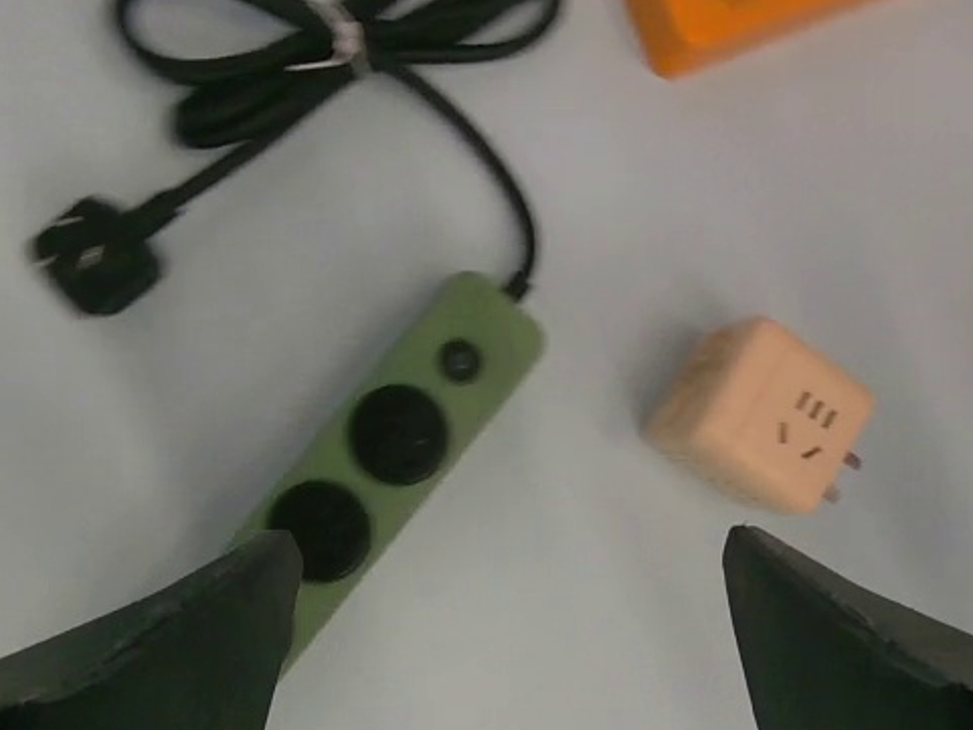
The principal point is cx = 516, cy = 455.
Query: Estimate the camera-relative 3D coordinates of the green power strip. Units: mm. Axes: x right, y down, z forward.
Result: [-40, -3, 288]
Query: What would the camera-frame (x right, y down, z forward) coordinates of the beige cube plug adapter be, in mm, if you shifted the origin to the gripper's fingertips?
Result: [95, -27, 142]
